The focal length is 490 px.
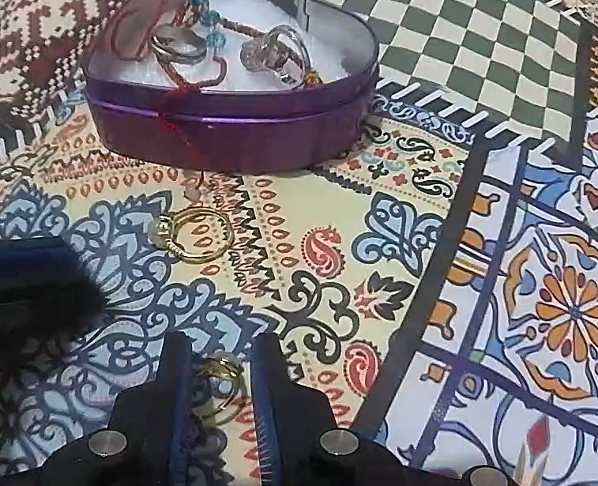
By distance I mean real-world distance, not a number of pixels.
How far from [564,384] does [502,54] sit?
0.143 meters

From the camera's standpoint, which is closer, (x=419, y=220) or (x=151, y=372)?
(x=151, y=372)

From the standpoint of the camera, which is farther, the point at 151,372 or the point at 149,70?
the point at 149,70

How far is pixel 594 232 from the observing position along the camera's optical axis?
15.5cm

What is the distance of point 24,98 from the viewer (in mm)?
204

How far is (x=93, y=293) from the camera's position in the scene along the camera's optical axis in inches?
4.82

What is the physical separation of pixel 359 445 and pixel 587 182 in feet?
0.477

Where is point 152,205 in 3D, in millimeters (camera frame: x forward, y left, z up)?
(152, 47, 12)

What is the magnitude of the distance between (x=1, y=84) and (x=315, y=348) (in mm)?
206

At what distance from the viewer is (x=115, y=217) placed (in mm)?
148

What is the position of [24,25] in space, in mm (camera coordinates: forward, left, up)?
(222, 149, 123)

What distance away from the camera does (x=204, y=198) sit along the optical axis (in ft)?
0.511

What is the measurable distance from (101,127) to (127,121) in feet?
0.053

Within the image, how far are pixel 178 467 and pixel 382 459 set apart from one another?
35 millimetres

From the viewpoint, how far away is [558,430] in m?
0.122

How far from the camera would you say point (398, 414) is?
0.124 meters

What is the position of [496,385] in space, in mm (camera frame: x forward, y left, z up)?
(129, -58, -40)

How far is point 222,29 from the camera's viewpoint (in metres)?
0.168

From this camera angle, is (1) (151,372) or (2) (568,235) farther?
(2) (568,235)

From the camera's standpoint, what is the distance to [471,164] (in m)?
0.168

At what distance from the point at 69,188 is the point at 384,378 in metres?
0.119

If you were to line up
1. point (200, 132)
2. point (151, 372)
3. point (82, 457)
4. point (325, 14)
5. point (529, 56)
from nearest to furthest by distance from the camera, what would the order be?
point (82, 457) → point (151, 372) → point (200, 132) → point (325, 14) → point (529, 56)

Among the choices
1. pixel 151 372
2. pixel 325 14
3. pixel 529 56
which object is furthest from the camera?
pixel 529 56
